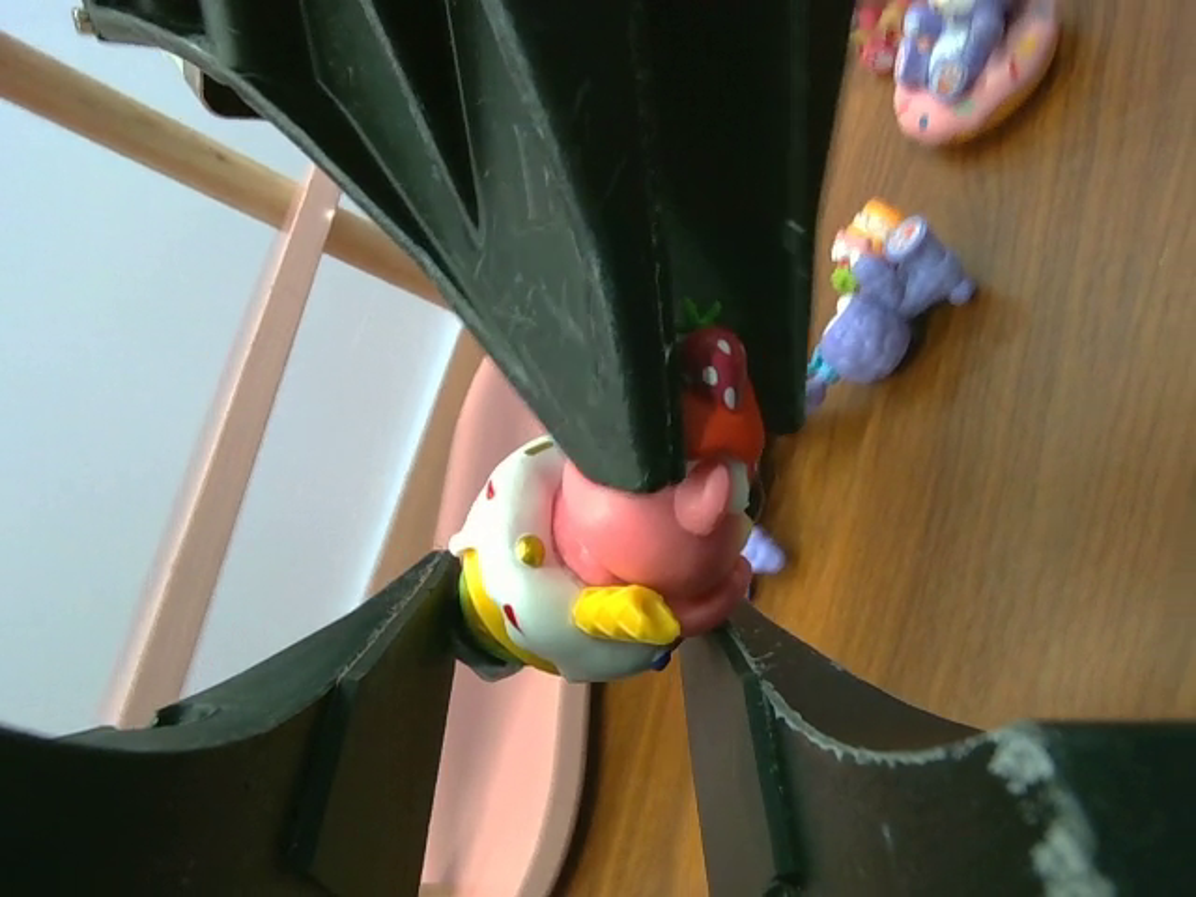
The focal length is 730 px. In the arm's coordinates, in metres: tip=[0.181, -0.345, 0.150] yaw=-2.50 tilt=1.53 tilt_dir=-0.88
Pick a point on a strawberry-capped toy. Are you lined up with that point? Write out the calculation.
Strawberry-capped toy: pixel (587, 578)
Where the gripper would land if it went straight down: (959, 700)
Offset right in the image ≈ 0.035 m (measured parallel to the ground, though from here the point appears left of the landing spot)
Offset up in the image ≈ -0.023 m (measured parallel to the ground, though from here the point appears above the landing spot)
Image right, in the arm's axes = (cos(yaw), sin(yaw)) = (cos(-2.50), sin(-2.50)) = (-0.801, -0.598)
Image up, in the arm's axes = (-sin(yaw), cos(yaw)) = (0.598, -0.801)
Move = offset right * image right + offset up * image up = 0.035 * (-0.801, -0.598) + (-0.023) * (0.598, -0.801) = (-0.042, -0.003) m
Target = tip + move = (0.181, -0.345) + (-0.042, -0.003) = (0.139, -0.348) m
Distance to move = sqrt((-0.042)^2 + (-0.003)^2) = 0.042 m
Lined up (within 0.02 m)? 0.042 >= 0.02, so no
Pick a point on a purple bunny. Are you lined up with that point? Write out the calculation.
Purple bunny: pixel (953, 36)
Where the gripper would land if it went straight down: (959, 700)
Offset right in the image ≈ 0.093 m
Offset up in the image ≈ 0.209 m
Image right, in the arm's axes = (cos(yaw), sin(yaw)) = (cos(-2.50), sin(-2.50)) = (-0.801, -0.598)
Image up, in the arm's axes = (-sin(yaw), cos(yaw)) = (0.598, -0.801)
Move = offset right * image right + offset up * image up = 0.093 * (-0.801, -0.598) + 0.209 * (0.598, -0.801) = (0.050, -0.223) m
Target = tip + move = (0.181, -0.345) + (0.050, -0.223) = (0.231, -0.568) m
Distance to move = sqrt(0.050^2 + (-0.223)^2) = 0.229 m
Lined up (within 0.02 m)? 0.229 >= 0.02, so no
